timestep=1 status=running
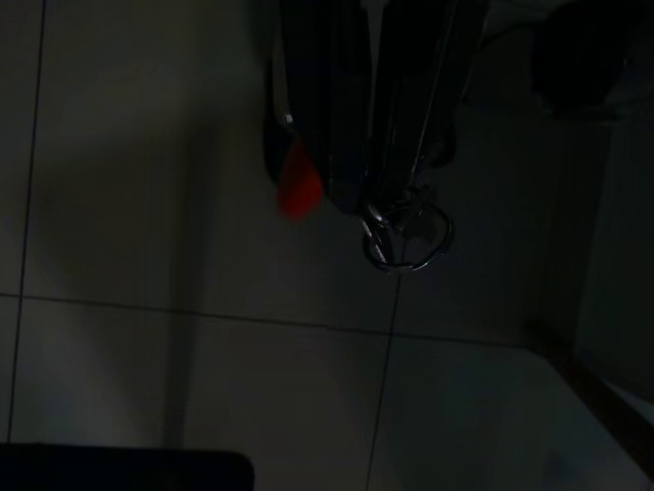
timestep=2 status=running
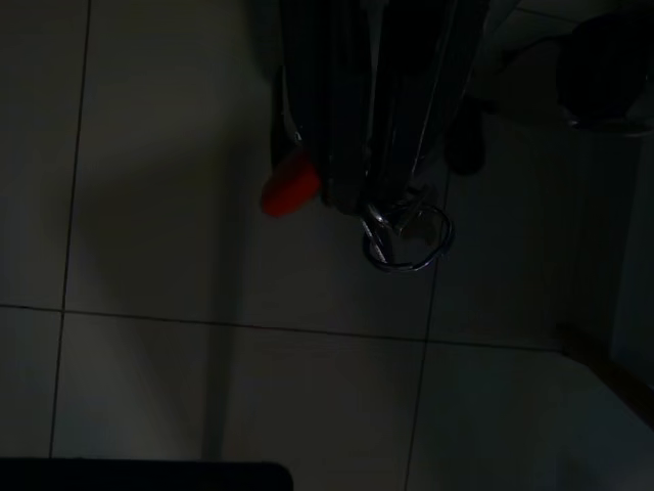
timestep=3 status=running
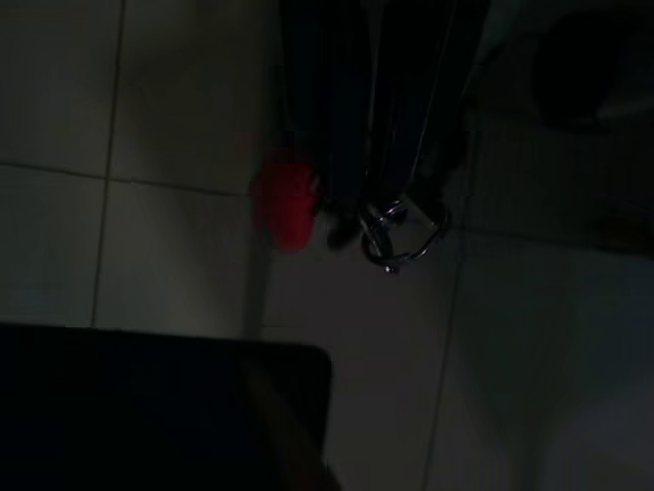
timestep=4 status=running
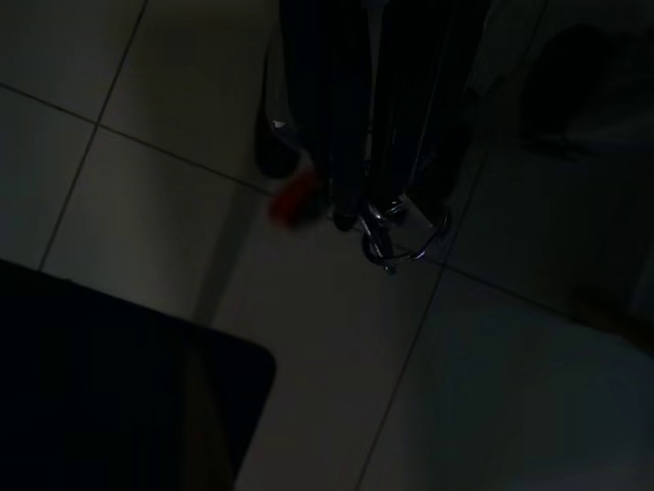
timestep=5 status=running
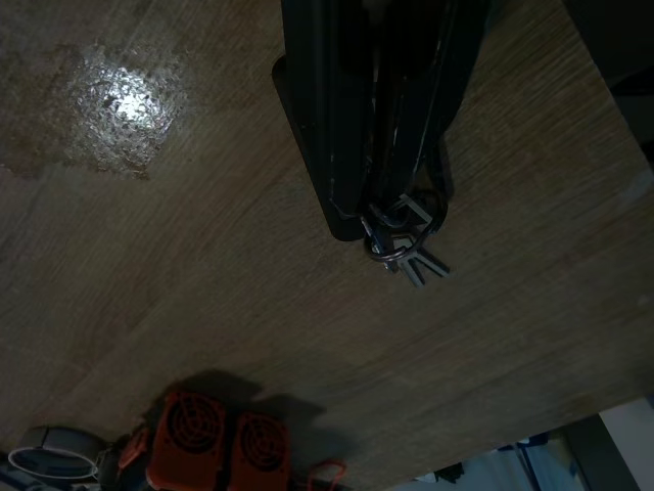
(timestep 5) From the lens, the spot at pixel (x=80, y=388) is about 0.364m away.
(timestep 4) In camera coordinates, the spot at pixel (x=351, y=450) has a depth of 0.712m.
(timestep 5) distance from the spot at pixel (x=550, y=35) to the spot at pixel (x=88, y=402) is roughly 0.454m
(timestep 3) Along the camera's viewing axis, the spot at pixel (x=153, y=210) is 0.651m out.
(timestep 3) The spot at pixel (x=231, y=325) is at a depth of 0.684m.
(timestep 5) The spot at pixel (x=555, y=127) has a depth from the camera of 0.197m.
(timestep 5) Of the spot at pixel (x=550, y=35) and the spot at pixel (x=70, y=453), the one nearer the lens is the spot at pixel (x=550, y=35).
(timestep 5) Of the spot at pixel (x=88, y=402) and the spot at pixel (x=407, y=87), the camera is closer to the spot at pixel (x=407, y=87).
